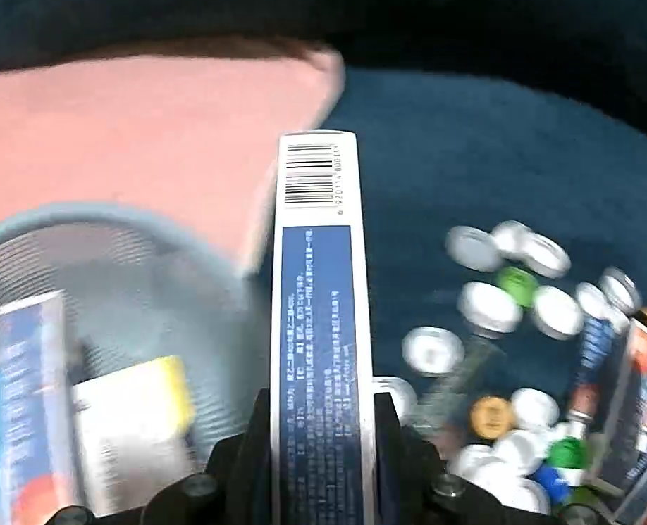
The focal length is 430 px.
At which pixel can you see any caps, and how far away, in mm? Answer in JSON. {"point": [486, 305], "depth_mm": 276}
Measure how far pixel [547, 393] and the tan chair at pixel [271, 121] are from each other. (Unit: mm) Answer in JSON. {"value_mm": null}
What's the depth of the long dark-blue box at pixel [322, 319] in this frame, in mm? Answer in JSON. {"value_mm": 113}
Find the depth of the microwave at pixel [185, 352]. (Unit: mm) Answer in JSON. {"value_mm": null}
